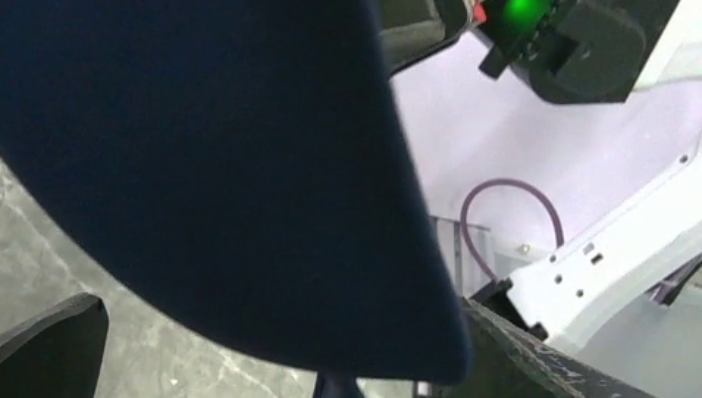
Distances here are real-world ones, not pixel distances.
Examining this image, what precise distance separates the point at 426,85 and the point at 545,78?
1.387ft

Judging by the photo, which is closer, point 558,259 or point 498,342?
point 498,342

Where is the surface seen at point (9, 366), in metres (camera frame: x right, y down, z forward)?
(-0.054, 0.027, 0.095)

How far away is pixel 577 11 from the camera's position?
0.252 m

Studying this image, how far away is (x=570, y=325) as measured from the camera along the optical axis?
0.458 meters

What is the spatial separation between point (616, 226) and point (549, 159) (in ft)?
0.934

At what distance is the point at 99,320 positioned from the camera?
5.52 inches

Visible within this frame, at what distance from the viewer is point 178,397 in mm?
519

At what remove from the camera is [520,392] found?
0.100m

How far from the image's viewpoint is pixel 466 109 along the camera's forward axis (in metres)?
0.703

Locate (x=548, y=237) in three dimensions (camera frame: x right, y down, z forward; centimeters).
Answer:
(24.4, 4.9, 80.8)

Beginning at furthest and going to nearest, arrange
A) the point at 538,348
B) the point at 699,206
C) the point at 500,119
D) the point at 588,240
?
the point at 500,119 → the point at 588,240 → the point at 699,206 → the point at 538,348

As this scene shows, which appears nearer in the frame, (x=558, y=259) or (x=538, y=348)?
(x=538, y=348)

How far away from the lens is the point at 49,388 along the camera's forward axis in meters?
0.111

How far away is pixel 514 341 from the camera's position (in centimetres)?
11.2

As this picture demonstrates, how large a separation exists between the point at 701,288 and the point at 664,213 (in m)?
0.465

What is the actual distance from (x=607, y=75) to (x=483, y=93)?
420 mm
